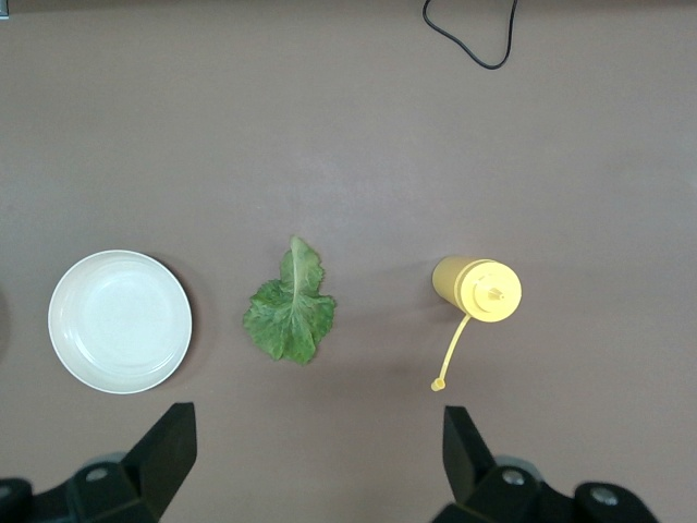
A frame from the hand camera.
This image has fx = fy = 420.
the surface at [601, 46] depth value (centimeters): 57.0
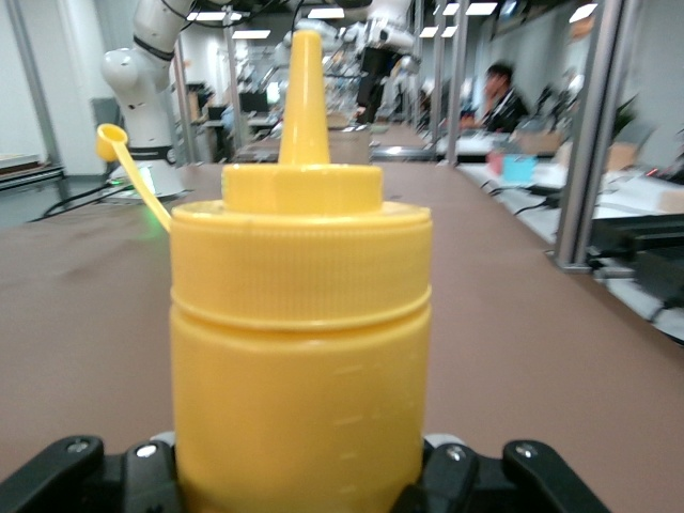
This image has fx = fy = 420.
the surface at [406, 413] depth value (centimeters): 9.4
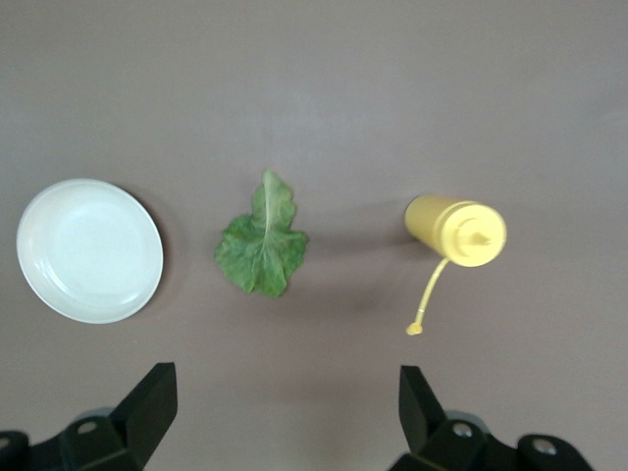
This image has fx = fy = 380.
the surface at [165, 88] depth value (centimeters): 50.0
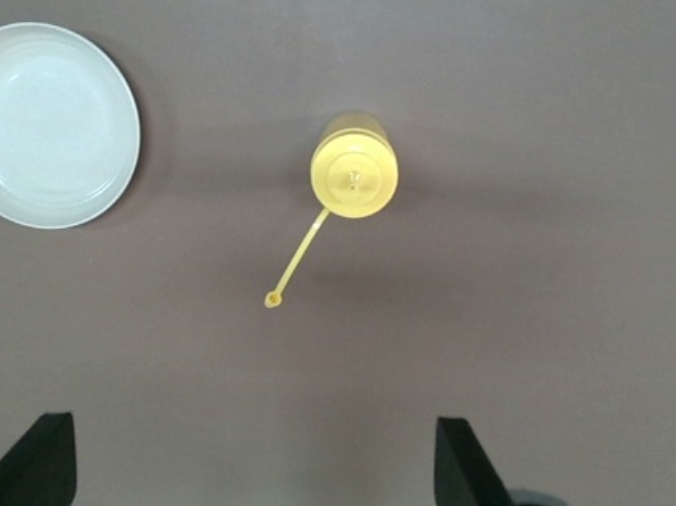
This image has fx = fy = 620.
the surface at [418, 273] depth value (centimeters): 63.0
